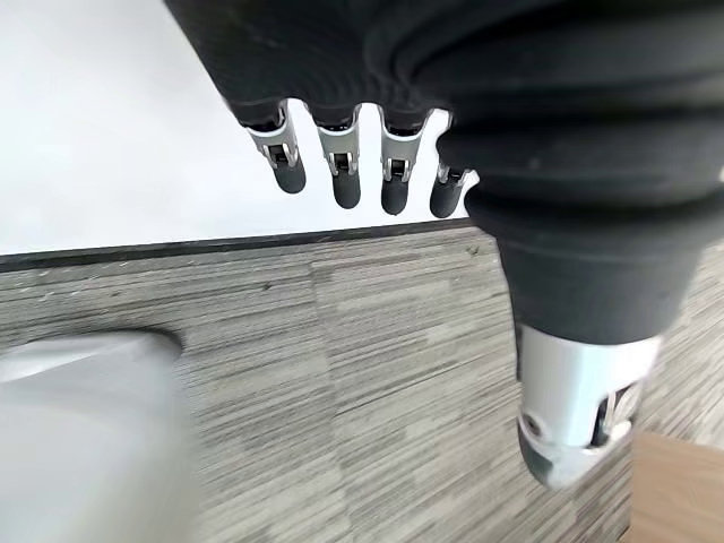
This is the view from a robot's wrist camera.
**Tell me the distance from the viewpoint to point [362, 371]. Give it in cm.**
Approximately 64.4 cm

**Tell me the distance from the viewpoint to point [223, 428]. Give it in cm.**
Approximately 52.1 cm

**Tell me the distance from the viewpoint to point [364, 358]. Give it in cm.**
Approximately 64.7 cm

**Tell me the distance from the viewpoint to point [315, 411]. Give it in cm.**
Approximately 59.4 cm

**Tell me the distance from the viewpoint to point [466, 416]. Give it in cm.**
Approximately 77.5 cm

